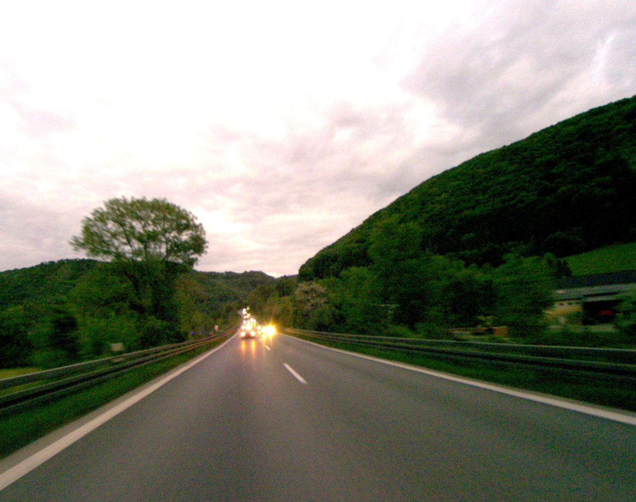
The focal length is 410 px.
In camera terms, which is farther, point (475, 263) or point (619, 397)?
point (475, 263)

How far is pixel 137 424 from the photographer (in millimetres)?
6507

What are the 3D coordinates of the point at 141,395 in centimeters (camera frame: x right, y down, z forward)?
(-458, 367, 960)

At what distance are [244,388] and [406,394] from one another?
4202mm

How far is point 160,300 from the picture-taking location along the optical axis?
4202 cm

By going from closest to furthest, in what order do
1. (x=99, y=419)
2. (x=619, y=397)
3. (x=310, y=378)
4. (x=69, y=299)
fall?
1. (x=99, y=419)
2. (x=619, y=397)
3. (x=310, y=378)
4. (x=69, y=299)

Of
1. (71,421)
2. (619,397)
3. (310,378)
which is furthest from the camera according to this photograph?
(310,378)

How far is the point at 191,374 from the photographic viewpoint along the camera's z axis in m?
14.0

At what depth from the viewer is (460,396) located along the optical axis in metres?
9.54

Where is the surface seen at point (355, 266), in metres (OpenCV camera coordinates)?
(6.07, 3.02, 77.36)

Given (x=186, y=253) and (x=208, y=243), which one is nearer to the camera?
(x=186, y=253)

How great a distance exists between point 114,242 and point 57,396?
38.2 meters

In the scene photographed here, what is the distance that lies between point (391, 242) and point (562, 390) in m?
29.7

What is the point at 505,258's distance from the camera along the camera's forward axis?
62245 mm

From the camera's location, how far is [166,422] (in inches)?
261

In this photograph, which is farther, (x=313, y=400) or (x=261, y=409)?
(x=313, y=400)

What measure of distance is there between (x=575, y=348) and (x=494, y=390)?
5466 mm

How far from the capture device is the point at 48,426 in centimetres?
578

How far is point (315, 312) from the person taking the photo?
185 ft

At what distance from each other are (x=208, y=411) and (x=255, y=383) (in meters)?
4.11

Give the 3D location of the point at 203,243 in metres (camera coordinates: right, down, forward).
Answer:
(-13.47, -1.06, 46.88)

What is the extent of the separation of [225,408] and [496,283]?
58.2 meters

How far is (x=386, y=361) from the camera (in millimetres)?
18548
